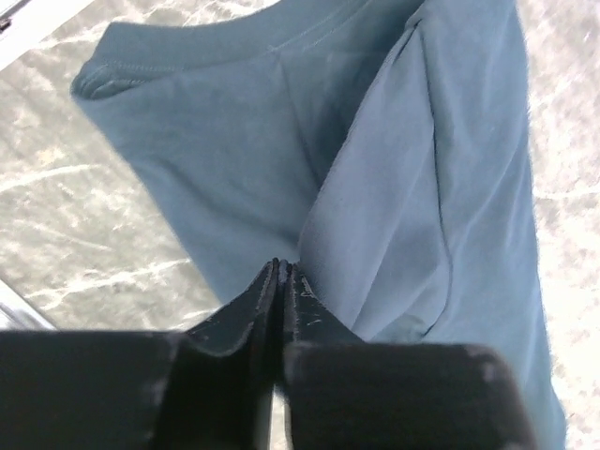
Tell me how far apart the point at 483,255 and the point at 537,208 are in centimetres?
6.6

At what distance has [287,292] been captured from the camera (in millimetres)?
109

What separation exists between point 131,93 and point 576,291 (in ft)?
1.196

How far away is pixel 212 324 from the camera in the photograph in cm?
8.4

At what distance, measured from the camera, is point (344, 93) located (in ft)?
0.728

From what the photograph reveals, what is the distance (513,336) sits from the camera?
0.901ft

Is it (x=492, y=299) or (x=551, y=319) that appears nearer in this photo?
(x=492, y=299)

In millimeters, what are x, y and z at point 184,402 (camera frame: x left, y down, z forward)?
(11, 18, 36)

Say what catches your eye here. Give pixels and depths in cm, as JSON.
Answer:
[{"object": "cloth", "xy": [450, 187], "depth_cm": 21.5}]

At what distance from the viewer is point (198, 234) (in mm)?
245

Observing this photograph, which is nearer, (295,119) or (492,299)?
(295,119)

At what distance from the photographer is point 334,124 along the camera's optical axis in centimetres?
22.9

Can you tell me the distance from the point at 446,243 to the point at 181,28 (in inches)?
7.84

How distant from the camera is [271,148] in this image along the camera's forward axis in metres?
0.232

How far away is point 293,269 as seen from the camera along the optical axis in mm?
134

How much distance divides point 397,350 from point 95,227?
0.827 feet

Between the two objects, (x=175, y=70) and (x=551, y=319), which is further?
(x=551, y=319)

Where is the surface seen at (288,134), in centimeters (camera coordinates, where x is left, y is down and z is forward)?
(0.6, -5.8, 22.9)
